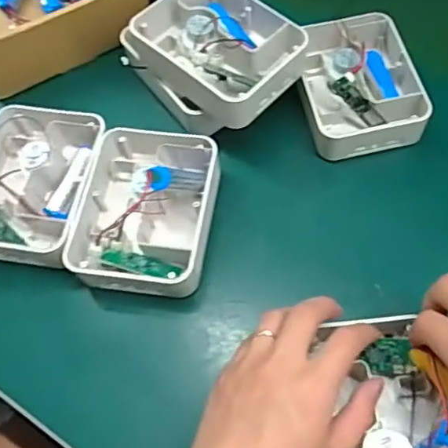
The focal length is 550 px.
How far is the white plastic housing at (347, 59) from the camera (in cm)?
51.2
